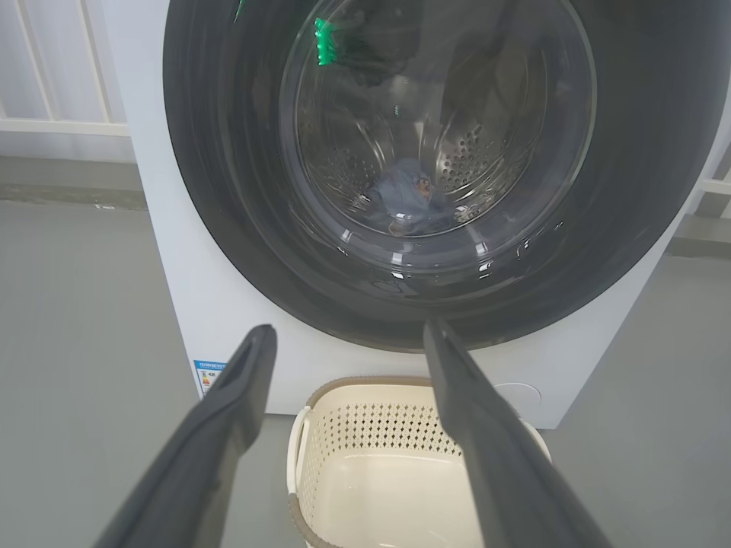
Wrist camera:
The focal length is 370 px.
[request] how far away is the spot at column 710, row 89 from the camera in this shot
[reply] 27.2 centimetres
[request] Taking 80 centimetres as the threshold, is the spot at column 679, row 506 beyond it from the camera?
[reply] no
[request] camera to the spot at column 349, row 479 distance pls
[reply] 52.5 centimetres
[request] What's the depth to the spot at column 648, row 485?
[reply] 52.2 centimetres
